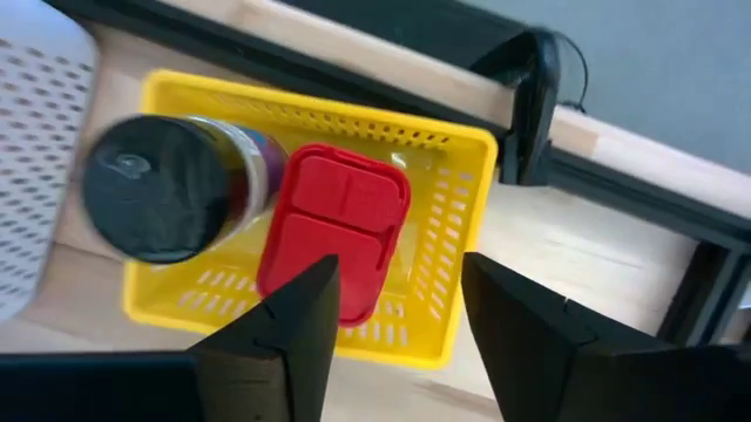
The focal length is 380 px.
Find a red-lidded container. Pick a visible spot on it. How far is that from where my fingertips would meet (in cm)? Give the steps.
Where the fingertips would meet: pixel (410, 274), depth ≈ 10.9 cm
Red-lidded container: pixel (335, 229), depth ≈ 14.2 cm
Ahead = object depth − fingertip depth = 14.2 − 10.9 = 3.3 cm
Right of the fingertips ≈ -2.4 cm
Down from the fingertips ≈ -1.1 cm
Total distance = √(ahead² + right² + down²) = √(3.3² + (-2.4)² + (-1.1)²) = 4.2 cm
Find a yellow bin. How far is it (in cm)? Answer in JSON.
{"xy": [469, 145], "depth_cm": 17.6}
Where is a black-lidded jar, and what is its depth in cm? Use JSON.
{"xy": [159, 189], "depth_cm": 10.6}
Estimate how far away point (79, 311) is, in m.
0.232
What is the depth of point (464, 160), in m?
0.188
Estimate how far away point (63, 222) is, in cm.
22.3
